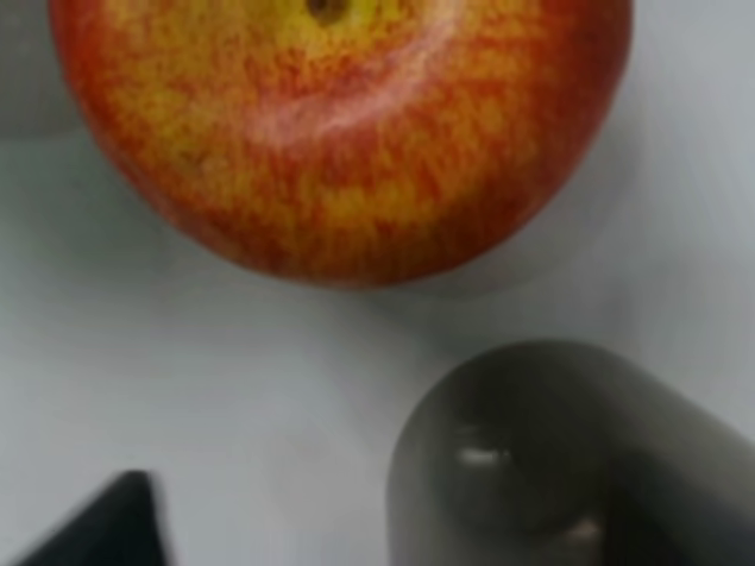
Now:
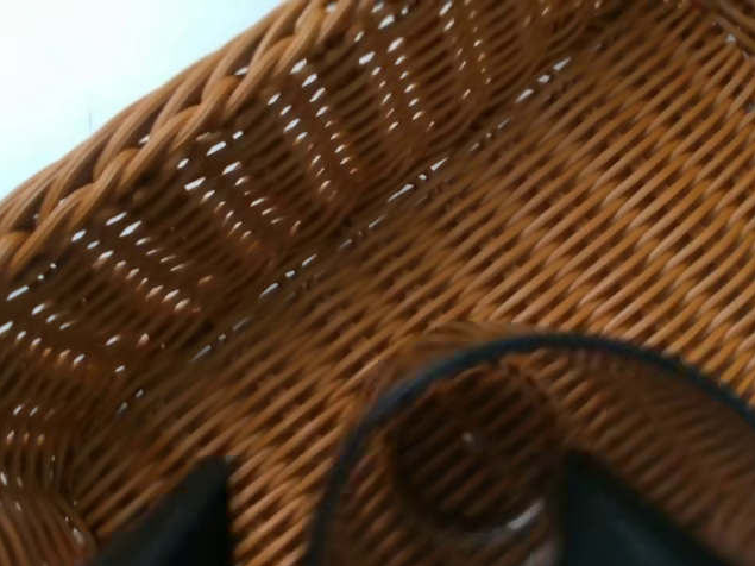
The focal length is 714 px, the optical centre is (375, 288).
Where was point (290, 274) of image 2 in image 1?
out of view
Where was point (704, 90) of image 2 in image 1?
out of view
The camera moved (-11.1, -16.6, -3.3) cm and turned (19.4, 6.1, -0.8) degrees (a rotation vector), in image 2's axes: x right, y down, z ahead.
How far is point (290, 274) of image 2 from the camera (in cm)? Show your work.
Match in image 1: out of view, so can't triangulate
Depth by eye ≈ 19.7 cm
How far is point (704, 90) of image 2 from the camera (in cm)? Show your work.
Match in image 1: out of view, so can't triangulate
Depth by eye ≈ 21.3 cm
